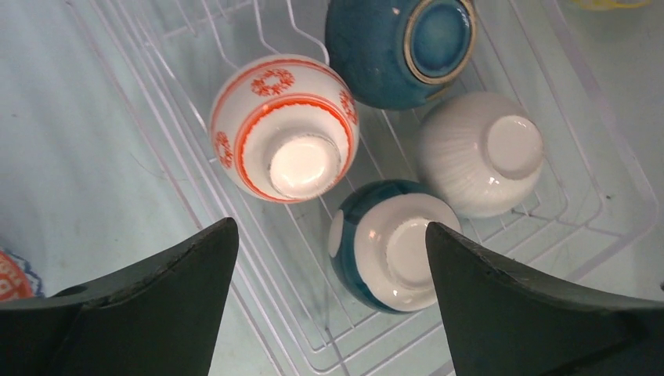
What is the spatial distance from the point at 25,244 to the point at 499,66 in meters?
0.485

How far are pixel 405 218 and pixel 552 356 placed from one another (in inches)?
7.36

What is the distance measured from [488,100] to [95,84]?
0.341 metres

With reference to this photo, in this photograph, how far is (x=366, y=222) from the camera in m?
0.255

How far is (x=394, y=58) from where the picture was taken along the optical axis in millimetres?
230

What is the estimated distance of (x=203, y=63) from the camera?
0.309m

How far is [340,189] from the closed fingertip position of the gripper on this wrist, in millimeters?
181

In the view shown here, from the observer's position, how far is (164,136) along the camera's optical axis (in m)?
0.301

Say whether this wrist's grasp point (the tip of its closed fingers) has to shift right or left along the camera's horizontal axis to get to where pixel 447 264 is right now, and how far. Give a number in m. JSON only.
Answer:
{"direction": "right", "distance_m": 0.043}

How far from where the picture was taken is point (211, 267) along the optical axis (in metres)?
0.118

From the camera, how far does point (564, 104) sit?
383 millimetres

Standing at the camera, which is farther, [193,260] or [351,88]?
[351,88]

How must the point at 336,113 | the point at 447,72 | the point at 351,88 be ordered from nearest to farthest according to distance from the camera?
the point at 336,113
the point at 447,72
the point at 351,88

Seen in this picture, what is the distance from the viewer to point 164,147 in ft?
0.988

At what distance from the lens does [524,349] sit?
2.87 inches

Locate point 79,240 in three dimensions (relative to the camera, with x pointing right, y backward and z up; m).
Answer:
(-0.218, -0.286, -0.044)

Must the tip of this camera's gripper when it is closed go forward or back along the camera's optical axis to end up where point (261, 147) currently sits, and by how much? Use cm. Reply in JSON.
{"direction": "forward", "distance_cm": 6.3}

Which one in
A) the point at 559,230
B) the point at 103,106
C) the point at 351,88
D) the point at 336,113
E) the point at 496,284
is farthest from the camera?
the point at 559,230

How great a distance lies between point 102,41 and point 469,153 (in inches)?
13.00

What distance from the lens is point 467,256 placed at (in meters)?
0.103

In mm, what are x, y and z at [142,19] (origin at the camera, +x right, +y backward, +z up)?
(-173, -300, 153)

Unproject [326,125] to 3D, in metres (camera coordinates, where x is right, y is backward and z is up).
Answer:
(-0.005, -0.217, 0.041)

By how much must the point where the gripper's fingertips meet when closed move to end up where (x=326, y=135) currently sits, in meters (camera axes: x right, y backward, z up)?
(-0.003, -0.068, 0.052)

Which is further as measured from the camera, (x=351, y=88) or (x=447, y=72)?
(x=351, y=88)

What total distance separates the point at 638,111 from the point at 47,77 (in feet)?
2.041

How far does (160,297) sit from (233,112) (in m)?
0.151

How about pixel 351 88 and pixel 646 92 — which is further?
pixel 646 92
